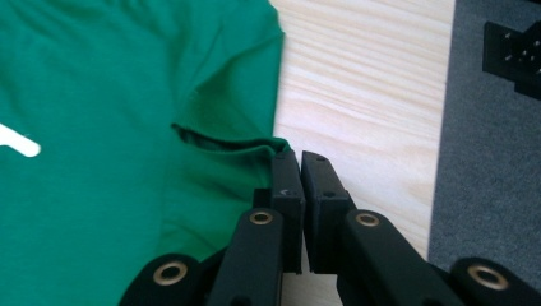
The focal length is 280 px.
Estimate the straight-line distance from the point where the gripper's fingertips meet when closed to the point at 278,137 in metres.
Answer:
0.024

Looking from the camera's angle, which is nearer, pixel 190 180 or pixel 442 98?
pixel 190 180

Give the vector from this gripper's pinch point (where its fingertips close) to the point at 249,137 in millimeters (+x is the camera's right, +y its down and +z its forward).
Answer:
(-17, -13, 3)

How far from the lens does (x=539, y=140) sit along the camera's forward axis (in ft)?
3.813

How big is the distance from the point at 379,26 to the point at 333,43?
3.7cm

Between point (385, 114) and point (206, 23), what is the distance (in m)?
0.112

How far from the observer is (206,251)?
92 millimetres

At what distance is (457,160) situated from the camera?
108.2cm

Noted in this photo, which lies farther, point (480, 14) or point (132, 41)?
point (480, 14)

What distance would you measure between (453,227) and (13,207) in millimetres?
1178

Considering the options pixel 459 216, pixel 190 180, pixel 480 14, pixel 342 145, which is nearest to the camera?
pixel 190 180

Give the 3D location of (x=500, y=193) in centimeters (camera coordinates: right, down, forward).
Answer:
(87.8, 15.4, 104.8)

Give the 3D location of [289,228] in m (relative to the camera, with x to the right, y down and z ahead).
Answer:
(0.005, 0.021, 0.075)

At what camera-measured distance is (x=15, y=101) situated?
0.124 meters

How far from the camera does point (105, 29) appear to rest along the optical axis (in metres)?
0.146

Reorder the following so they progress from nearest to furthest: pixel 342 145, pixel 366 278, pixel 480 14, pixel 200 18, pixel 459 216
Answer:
pixel 366 278, pixel 342 145, pixel 200 18, pixel 459 216, pixel 480 14

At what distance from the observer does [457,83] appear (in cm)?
124.2

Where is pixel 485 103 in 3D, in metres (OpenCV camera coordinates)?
(0.946, -0.215, 1.209)

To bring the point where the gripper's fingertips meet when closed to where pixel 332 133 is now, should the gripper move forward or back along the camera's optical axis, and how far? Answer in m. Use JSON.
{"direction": "forward", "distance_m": 0.026}

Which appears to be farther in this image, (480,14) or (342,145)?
(480,14)

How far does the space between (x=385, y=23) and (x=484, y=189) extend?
45.86 inches

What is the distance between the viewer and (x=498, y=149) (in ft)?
3.679

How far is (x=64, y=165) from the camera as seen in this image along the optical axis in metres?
0.117

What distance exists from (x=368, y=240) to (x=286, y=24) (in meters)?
0.142

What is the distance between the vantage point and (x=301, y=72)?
0.152 metres

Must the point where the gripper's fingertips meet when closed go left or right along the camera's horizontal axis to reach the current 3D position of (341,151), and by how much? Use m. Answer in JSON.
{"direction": "right", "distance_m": 0.026}

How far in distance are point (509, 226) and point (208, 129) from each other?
4.241ft
